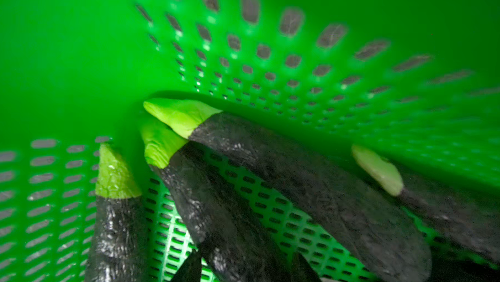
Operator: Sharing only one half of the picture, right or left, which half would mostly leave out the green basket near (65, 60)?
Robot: right
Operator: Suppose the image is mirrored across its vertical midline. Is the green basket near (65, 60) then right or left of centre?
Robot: right
